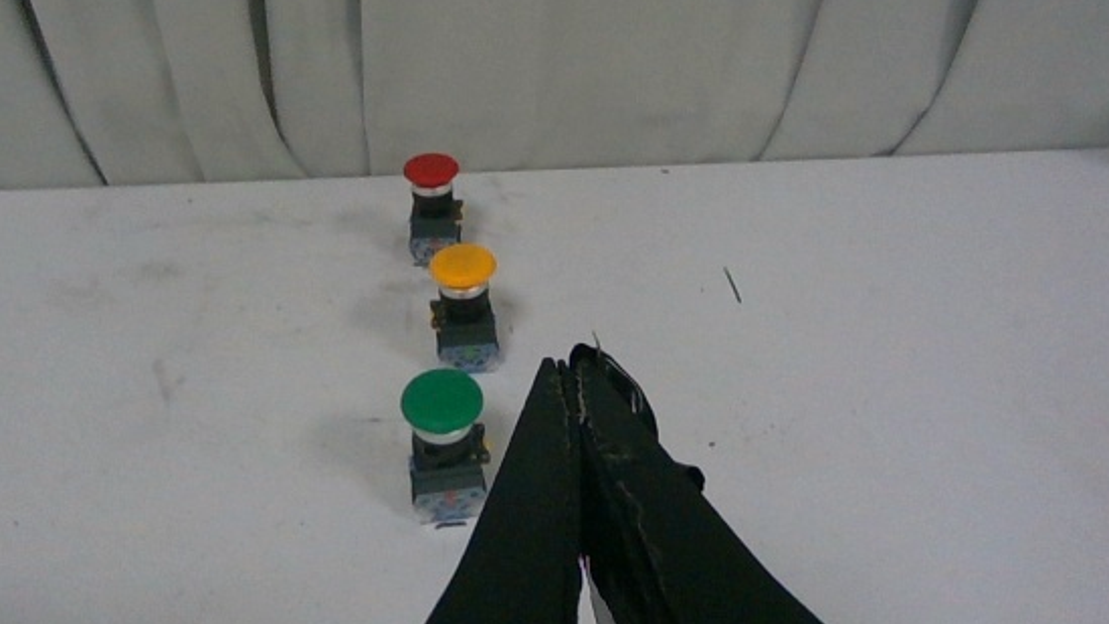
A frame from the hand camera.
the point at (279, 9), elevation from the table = 163 mm
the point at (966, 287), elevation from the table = 0 mm
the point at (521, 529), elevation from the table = 293 mm
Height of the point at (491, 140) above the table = 37 mm
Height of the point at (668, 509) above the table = 292 mm
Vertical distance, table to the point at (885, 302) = 0 mm
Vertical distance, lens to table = 356 mm
